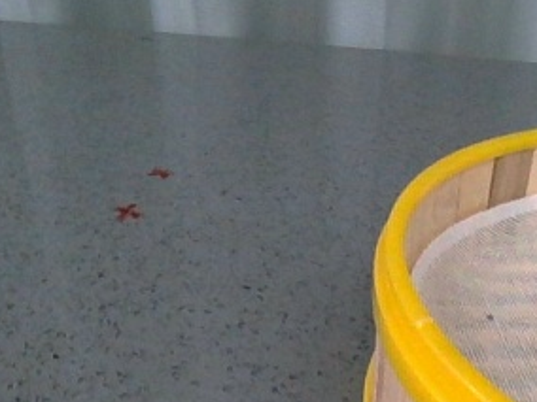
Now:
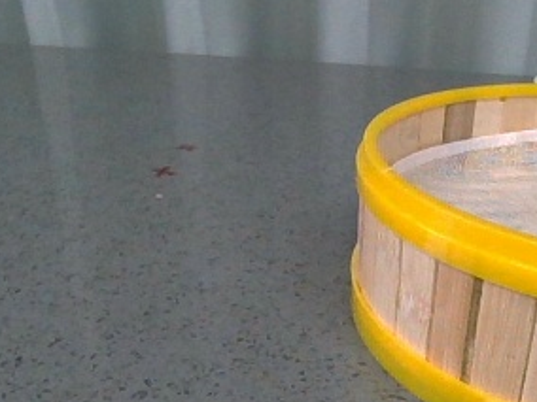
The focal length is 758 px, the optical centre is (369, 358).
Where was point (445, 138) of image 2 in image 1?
[492, 200]
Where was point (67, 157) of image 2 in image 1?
[10, 185]
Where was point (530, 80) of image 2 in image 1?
out of view
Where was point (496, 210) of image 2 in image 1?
out of view
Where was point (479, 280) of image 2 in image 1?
out of view
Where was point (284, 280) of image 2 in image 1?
out of view
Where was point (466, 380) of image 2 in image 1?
out of view
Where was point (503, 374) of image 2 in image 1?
out of view
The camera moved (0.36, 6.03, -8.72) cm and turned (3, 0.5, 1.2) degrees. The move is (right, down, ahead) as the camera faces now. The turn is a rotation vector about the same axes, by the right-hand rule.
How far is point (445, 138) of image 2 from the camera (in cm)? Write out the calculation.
Match in image 1: (492, 200)
Lens distortion: small
With the camera's turn undone = (492, 200) rotated by (-3, -0.5, -1.2) degrees = (481, 239)
Parallax in y = 239 - 138 = 101 px
Pixels from centre = 239 - 358 = -119 px
Depth = (focal length * move down - pixels from centre * move ahead) / parallax = (758 * 6.03 - (-119) * (-8.72)) / 101 = (4570.74 - 1037.68) / 101 = 3533.06 / 101 = 35.0 cm
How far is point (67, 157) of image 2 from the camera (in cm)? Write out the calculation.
Match in image 1: (10, 185)
Lens distortion: small
With the camera's turn undone = (10, 185) rotated by (-3, -0.5, -1.2) degrees = (2, 233)
Parallax in y = 233 - 157 = 76 px
Pixels from centre = 233 - 358 = -125 px
Depth = (focal length * move down - pixels from centre * move ahead) / parallax = (758 * 6.03 - (-125) * (-8.72)) / 76 = (4570.74 - 1090) / 76 = 3480.74 / 76 = 45.8 cm
